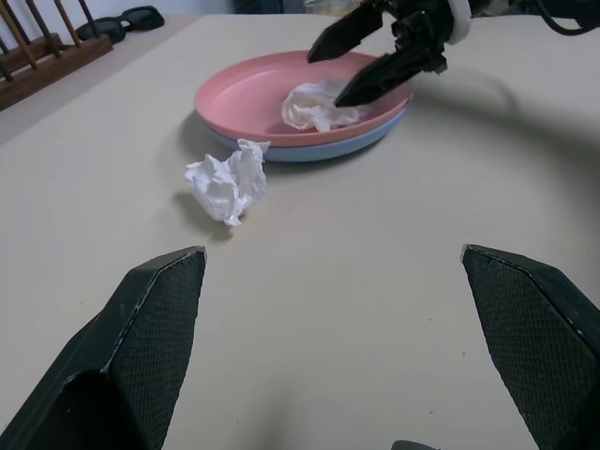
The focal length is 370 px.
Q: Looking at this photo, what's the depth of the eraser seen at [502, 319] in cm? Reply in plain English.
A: I can't spot any eraser.
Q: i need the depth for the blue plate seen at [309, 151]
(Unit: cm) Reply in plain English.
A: Roughly 27.9 cm.
